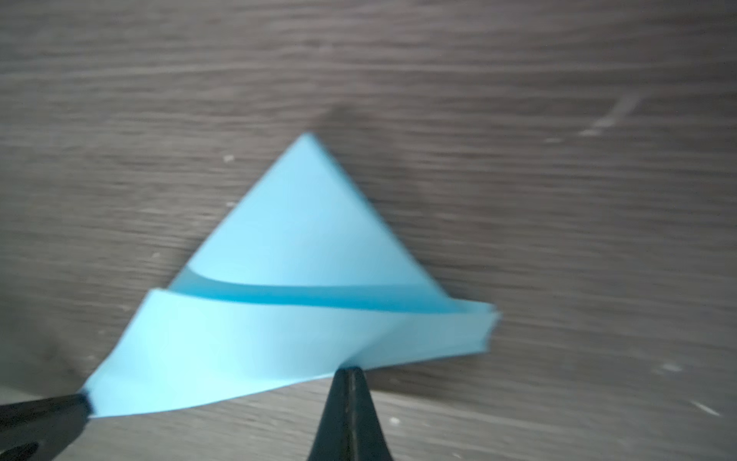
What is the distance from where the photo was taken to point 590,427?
85 mm

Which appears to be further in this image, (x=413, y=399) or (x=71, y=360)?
(x=71, y=360)

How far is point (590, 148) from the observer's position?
66 millimetres

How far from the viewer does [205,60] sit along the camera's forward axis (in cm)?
7.8

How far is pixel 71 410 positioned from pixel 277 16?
0.180m

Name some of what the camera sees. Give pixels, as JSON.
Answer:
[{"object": "paper plane", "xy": [298, 239]}]

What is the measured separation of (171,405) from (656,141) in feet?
0.624

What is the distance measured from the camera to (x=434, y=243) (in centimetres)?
7.9

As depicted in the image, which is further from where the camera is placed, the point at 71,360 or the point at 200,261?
the point at 71,360

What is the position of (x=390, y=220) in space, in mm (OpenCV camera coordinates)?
(12, -4, 80)

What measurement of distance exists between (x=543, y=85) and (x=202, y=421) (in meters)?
0.174

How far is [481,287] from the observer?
0.080 m

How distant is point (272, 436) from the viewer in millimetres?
113

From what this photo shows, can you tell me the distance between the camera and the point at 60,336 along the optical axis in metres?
0.121

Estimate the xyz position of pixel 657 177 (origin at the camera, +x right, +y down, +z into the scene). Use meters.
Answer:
(0.077, -0.013, 0.065)

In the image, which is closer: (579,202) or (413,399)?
(579,202)

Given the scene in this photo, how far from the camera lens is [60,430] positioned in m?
0.117

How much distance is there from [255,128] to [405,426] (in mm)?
114
